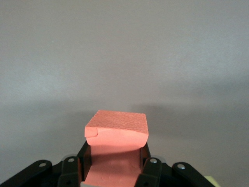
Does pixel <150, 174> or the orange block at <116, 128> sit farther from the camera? the orange block at <116, 128>
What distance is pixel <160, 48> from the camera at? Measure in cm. 28cm
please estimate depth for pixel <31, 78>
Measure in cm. 29cm
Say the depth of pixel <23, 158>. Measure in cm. 31cm
